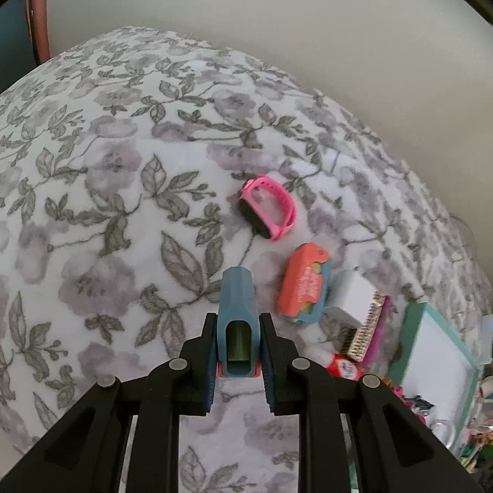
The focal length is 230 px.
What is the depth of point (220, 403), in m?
0.17
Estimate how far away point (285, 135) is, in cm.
26.9
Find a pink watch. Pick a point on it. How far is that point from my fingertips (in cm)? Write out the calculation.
Where the fingertips would meet: at (235, 321), depth ≈ 13.1 cm
Pink watch: at (273, 231), depth ≈ 20.4 cm
Forward = object depth - fingertip depth = 20.4 - 13.1 = 7.3 cm
Right of the fingertips ≈ 3.4 cm
Down from the fingertips ≈ -6.0 cm
Total distance = √(forward² + right² + down²) = √(7.3² + 3.4² + (-6.0)²) = 10.0 cm
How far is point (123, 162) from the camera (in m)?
0.20
